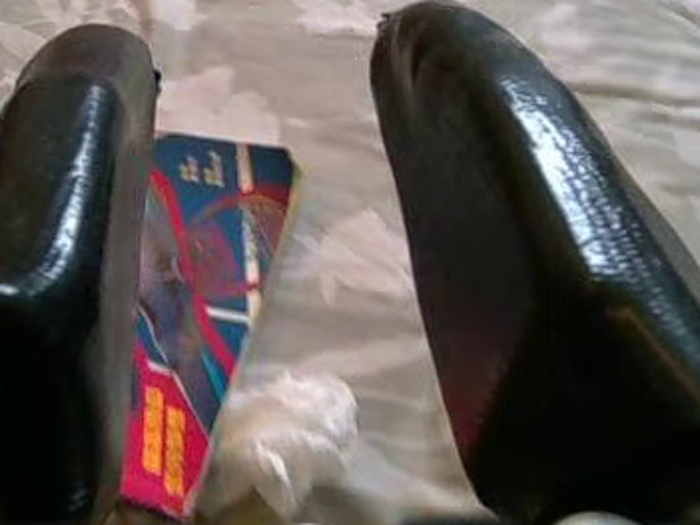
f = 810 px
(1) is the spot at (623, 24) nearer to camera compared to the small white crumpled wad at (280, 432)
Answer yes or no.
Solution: no
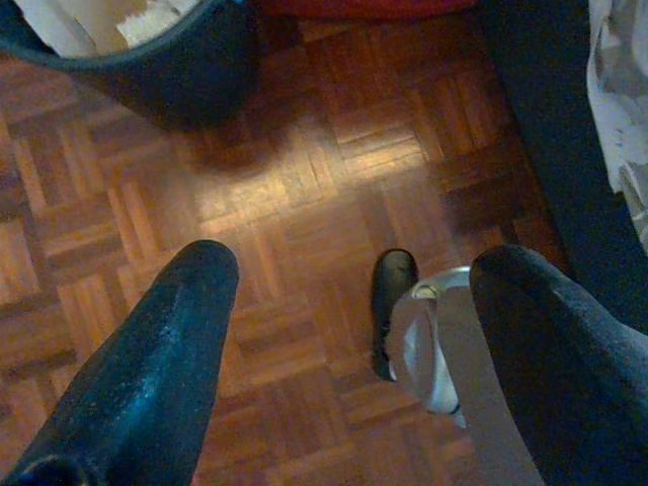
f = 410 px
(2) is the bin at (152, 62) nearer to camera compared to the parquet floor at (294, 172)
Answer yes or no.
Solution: yes
